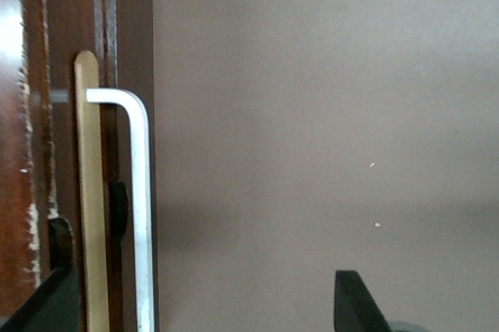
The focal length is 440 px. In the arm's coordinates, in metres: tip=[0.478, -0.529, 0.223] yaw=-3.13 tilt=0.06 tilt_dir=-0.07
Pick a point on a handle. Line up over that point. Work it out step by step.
Handle: pixel (140, 224)
Spot straight below the gripper: (238, 174)
Gap right in the picture: about -0.048 m
Gap up in the picture: about 0.003 m
Picture right, in the arm's axes = (cos(yaw), sin(yaw)) = (cos(-3.13), sin(-3.13)) = (-1.000, -0.012)
Picture up, in the arm's axes = (-sin(yaw), cos(yaw)) = (0.012, -1.000)
Move = gap right * picture right + gap up * picture up = -0.048 * (-1.000, -0.012) + 0.003 * (0.012, -1.000) = (0.048, -0.002) m
New position = tip + move = (0.478, -0.529) + (0.048, -0.002) = (0.526, -0.531) m
Length of the move = sqrt(0.048^2 + (-0.002)^2) = 0.048 m
Lined up to begin with (within 0.02 m)? 0.048 >= 0.02, so no
